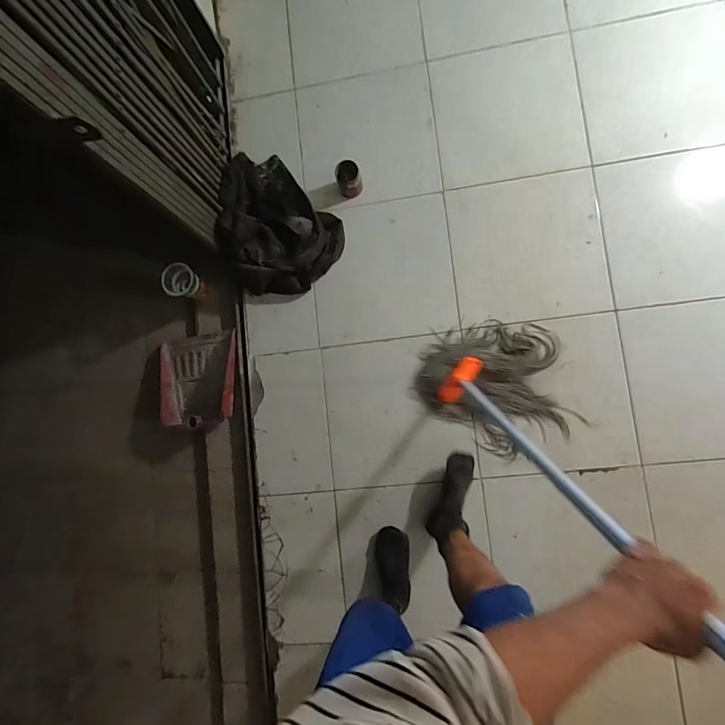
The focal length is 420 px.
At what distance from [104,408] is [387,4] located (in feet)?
6.071

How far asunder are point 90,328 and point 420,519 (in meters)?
1.568

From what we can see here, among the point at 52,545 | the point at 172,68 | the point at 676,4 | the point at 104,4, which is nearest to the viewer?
the point at 104,4

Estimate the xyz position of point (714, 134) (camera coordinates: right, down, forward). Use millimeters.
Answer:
(952, -616, 1127)

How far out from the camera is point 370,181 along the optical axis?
4.080 feet

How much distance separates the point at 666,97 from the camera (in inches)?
45.84

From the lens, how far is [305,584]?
1.171 metres

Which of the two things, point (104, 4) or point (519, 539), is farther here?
point (519, 539)

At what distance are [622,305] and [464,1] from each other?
1.015 metres

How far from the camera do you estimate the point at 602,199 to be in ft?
3.769

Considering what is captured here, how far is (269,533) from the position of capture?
3.959ft

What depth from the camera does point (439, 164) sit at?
1.208m

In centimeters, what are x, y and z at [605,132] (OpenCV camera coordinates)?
(67.9, -64.4, 116.4)

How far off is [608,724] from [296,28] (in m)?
2.232

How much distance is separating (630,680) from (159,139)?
5.953 ft

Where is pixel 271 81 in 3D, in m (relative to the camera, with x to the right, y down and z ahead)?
(-0.292, -0.897, 1.332)

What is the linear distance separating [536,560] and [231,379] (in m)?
0.979

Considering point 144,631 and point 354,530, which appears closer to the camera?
point 354,530

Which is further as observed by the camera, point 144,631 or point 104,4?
point 144,631

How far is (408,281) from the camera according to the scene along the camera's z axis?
1198mm

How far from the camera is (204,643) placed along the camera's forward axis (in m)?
1.328

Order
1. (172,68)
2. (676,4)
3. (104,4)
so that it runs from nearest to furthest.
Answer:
1. (104,4)
2. (172,68)
3. (676,4)

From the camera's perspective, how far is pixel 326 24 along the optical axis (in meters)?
1.318
